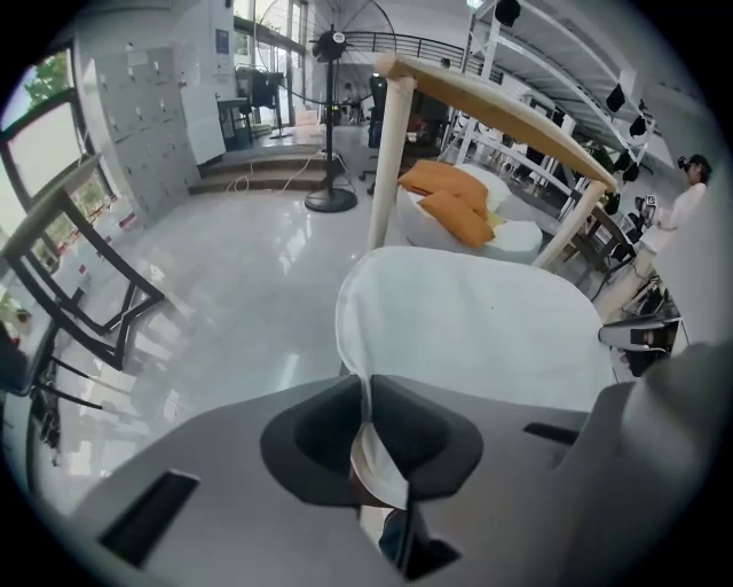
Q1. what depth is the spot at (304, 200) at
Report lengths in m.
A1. roughly 1.299 metres

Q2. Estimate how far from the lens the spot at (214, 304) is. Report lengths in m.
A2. roughly 0.673 metres

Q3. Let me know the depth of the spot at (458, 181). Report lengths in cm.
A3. roughly 84.7 centimetres

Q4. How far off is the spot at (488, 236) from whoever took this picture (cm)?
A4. roughly 68.3 centimetres

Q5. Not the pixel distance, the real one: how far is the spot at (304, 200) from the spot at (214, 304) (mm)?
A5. roughly 1040 millimetres

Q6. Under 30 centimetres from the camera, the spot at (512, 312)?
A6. yes

